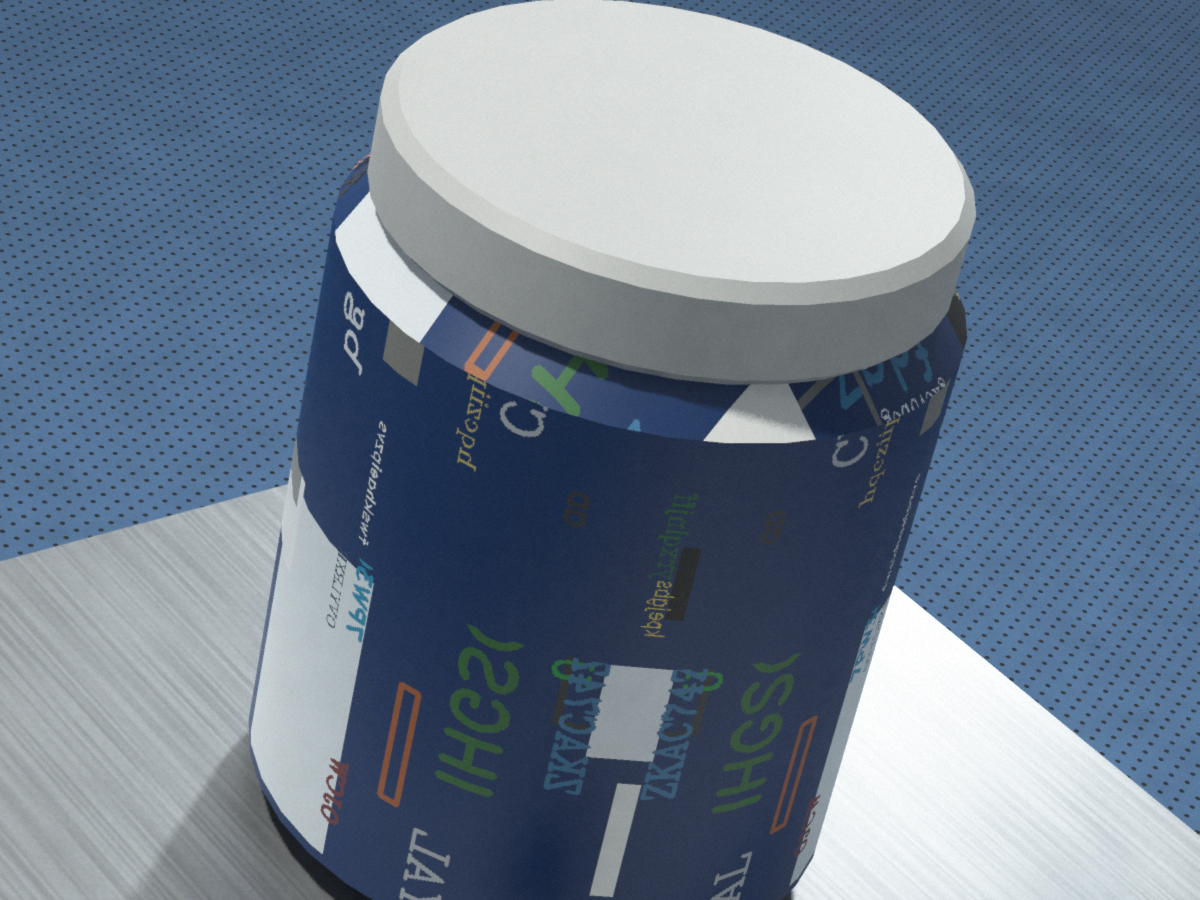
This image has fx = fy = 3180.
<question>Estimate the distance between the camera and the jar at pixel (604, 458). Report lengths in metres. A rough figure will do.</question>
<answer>0.4 m</answer>
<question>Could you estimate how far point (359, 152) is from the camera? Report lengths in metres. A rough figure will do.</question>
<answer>3.4 m</answer>
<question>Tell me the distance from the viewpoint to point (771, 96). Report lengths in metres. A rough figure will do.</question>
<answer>0.4 m</answer>
